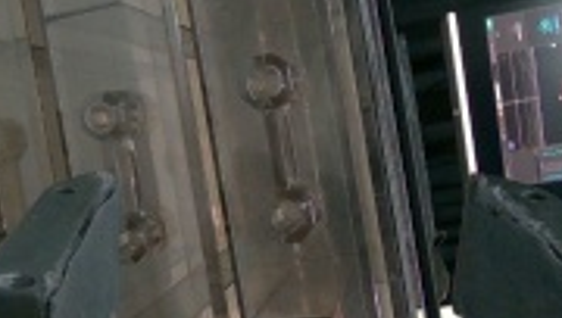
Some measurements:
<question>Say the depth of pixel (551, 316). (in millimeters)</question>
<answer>It's 79 millimeters away.</answer>
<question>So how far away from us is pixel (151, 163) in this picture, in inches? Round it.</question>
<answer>5 inches.</answer>
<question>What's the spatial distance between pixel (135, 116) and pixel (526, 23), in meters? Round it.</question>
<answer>Roughly 1.46 meters.</answer>
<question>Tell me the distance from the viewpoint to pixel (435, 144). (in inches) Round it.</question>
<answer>It's about 58 inches away.</answer>
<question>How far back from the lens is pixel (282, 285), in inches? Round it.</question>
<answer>5 inches or so.</answer>
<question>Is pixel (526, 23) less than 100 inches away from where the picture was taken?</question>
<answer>Yes.</answer>
